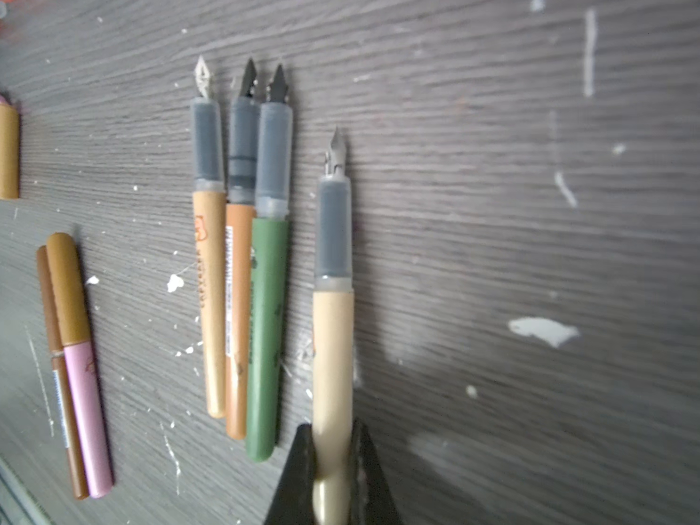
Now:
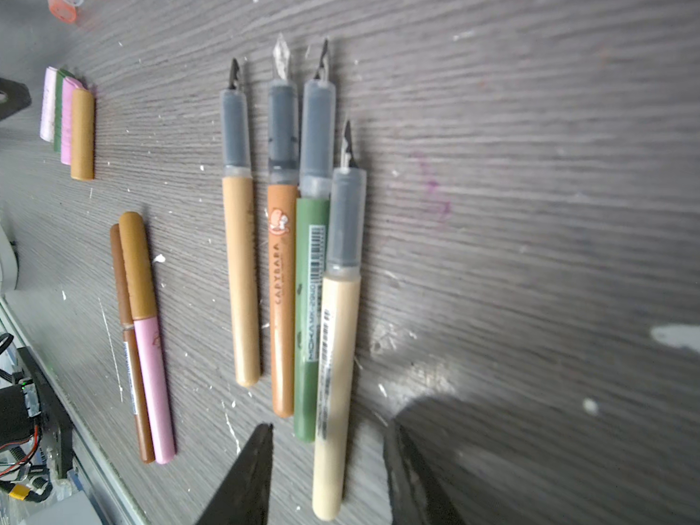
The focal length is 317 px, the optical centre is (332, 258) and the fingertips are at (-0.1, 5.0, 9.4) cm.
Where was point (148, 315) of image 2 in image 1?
[81, 340]
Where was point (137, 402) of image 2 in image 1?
[69, 434]
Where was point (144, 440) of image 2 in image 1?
[76, 474]
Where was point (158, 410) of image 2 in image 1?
[93, 440]
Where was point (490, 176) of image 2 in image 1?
[387, 198]
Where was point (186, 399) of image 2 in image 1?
[123, 425]
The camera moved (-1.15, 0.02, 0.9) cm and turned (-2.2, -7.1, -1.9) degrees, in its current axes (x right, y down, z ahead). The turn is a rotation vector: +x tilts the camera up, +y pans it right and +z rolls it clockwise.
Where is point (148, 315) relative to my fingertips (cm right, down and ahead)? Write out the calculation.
In image 1: (81, 340)
Lens distortion: small
With the camera's turn undone = (81, 340) rotated by (2.2, 7.1, 1.9) degrees = (139, 314)
Shift in x = 139 - 148 = -9 px, too small to triangulate
Estimated depth ~ 18.0 cm
Right of the camera = (x - centre x) * depth / focal length = (148 - 332) * 18.0 / 317 = -10.4 cm
Down from the camera = (y - centre y) * depth / focal length = (315 - 258) * 18.0 / 317 = 3.2 cm
Offset = (right, down, depth) - fingertips = (-10.4, 3.2, 18.0) - (-0.1, 5.0, 9.4) = (-10.3, -1.8, 8.6) cm
Is that point where the fingertips would close? no
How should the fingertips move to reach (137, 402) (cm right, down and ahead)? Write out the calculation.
In image 1: (69, 434)
Lens distortion: small
With the camera's turn undone = (69, 434) rotated by (2.2, 7.1, 1.9) degrees = (129, 397)
Shift in x = 129 - 137 = -8 px, too small to triangulate
Estimated depth ~ 19.3 cm
Right of the camera ~ -11.8 cm
Down from the camera ~ 8.2 cm
Offset = (right, down, depth) - fingertips = (-11.8, 8.2, 19.3) - (-0.1, 5.0, 9.4) = (-11.7, 3.2, 9.9) cm
Is that point where the fingertips would close? no
